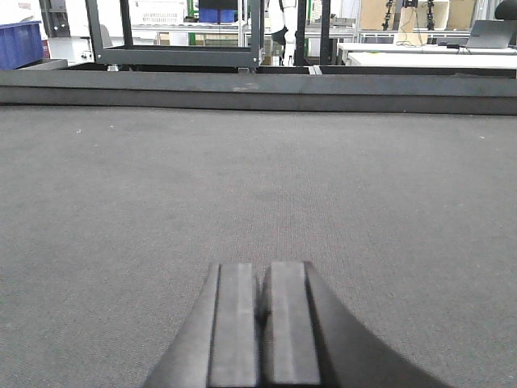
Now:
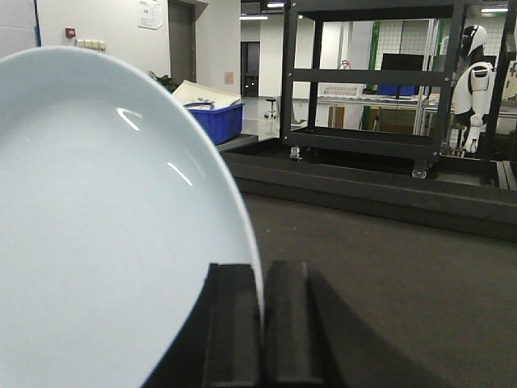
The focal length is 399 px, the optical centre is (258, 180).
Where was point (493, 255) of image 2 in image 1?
[307, 122]
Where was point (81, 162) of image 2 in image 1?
out of view
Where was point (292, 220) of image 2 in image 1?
[107, 120]
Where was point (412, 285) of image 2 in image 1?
[236, 151]
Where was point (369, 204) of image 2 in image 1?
[192, 95]
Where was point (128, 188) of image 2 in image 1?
out of view
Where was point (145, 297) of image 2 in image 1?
out of view
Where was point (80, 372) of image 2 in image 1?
out of view
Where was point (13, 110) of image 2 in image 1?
out of view
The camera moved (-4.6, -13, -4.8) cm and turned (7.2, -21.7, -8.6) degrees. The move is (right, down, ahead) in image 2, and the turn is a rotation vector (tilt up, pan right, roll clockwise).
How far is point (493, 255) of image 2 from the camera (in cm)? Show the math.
Same point in image 1: (307, 122)
Lens distortion: small
Corrected for the turn = (307, 122) rotated by (-7.2, 21.7, 8.6) degrees = (480, 190)
Shift in y = 190 − 255 = -65 px
Pixels from centre = 190 − 180 = 10 px
Depth = (focal length × move down − pixels from centre × move ahead) ÷ shift = (399 × (-13) − 10 × (-4.8)) ÷ (-65) = (-5187 − (-48)) ÷ (-65) = -5139 ÷ (-65) = 79.1 cm
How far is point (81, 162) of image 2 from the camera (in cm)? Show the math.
Same point in image 1: out of view, so can't triangulate
Depth by eye ≈ 17.6 cm
